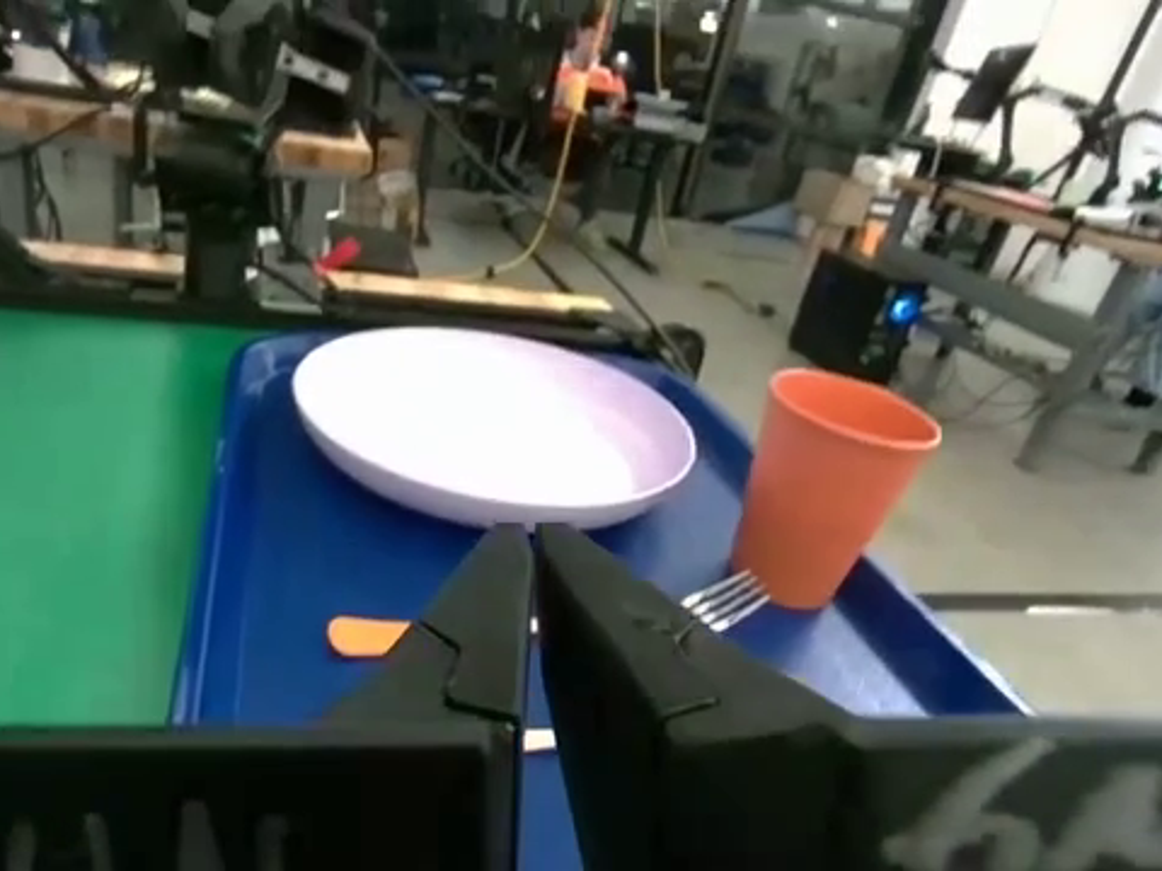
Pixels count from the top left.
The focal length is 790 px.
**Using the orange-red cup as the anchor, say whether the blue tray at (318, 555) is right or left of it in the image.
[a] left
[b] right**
[a] left

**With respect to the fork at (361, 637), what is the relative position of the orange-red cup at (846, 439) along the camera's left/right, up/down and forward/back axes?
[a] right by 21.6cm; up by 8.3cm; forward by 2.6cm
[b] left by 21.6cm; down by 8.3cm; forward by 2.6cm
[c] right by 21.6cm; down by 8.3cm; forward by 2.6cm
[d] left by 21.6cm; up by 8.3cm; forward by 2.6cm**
[a] right by 21.6cm; up by 8.3cm; forward by 2.6cm

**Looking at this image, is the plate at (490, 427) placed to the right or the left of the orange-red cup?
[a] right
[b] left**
[b] left

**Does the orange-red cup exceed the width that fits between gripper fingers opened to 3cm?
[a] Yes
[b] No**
[a] Yes

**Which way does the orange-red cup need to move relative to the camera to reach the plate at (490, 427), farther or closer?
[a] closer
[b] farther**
[b] farther

